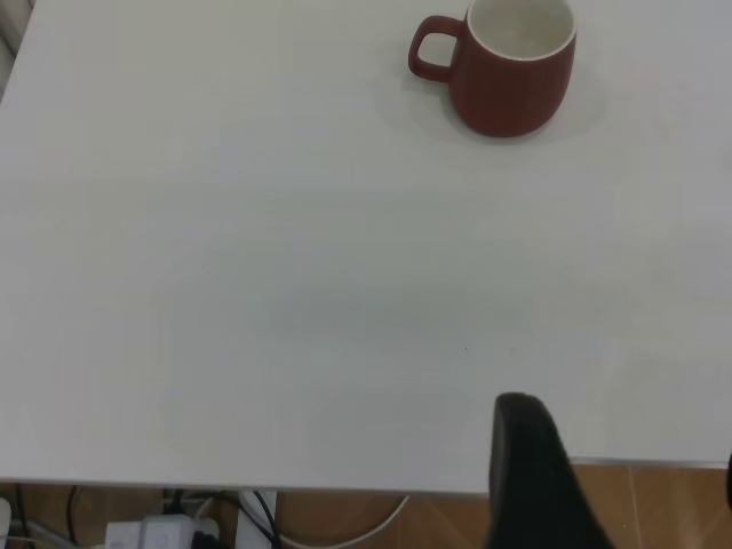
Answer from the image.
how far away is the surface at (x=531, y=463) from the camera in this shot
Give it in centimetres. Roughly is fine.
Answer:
Around 10 centimetres.
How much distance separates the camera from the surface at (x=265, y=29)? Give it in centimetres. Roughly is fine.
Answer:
About 62 centimetres.
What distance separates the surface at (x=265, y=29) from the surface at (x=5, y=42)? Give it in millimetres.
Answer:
Roughly 239 millimetres.
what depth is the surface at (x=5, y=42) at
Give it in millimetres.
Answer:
Looks like 638 millimetres.
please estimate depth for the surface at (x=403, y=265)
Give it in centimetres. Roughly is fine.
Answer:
Roughly 52 centimetres.
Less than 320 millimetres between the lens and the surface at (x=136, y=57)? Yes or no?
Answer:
No
